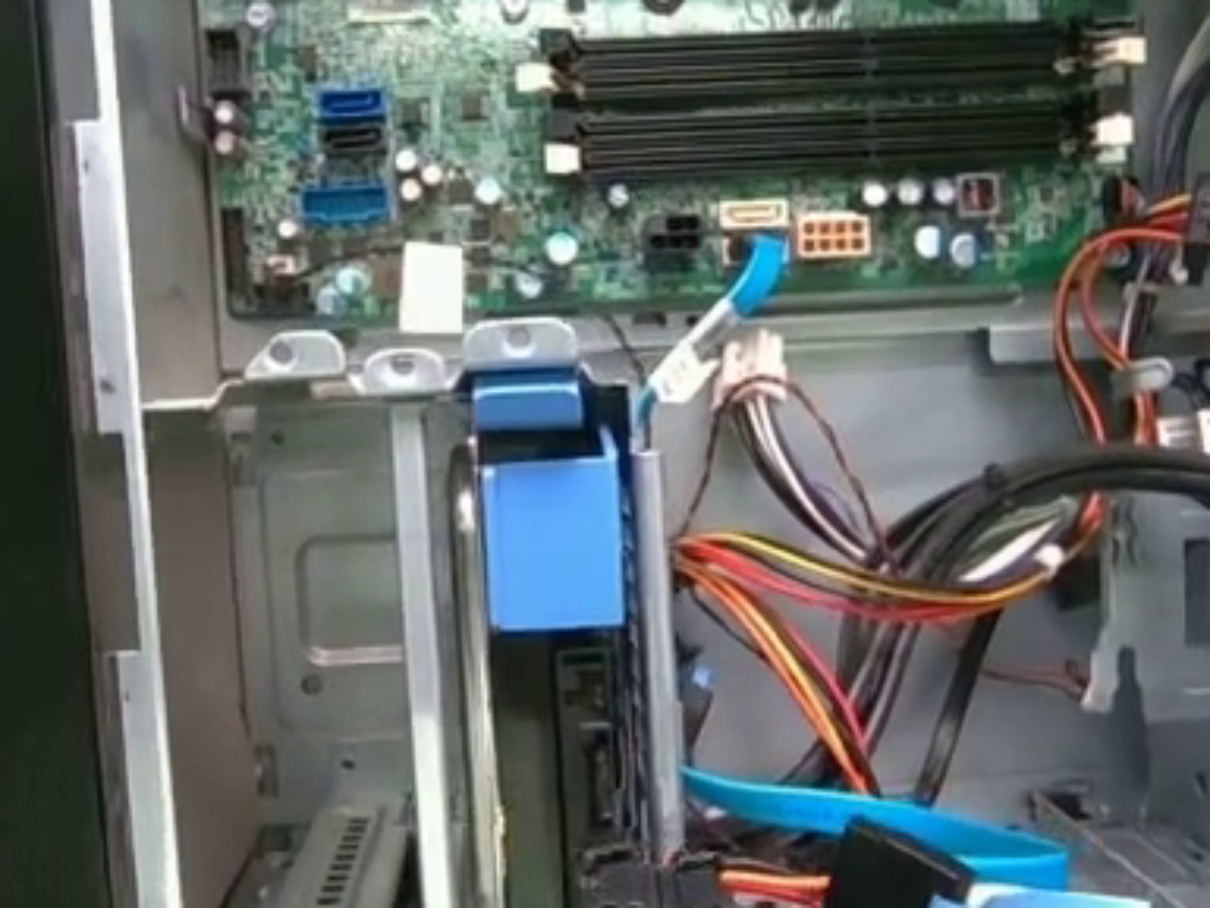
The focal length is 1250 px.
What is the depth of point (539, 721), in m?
0.199
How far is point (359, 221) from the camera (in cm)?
32.6
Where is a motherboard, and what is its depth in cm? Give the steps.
Pixel: (579, 1)
Edges: (202, 9), (1126, 9)
Span in the image = 1126 − 202 = 924 px
Actual span ≈ 24.5 cm
Depth = focal length × actual span / span in the image = 1250 × 24.5 / 924 = 33.1 cm
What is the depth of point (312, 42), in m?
0.324
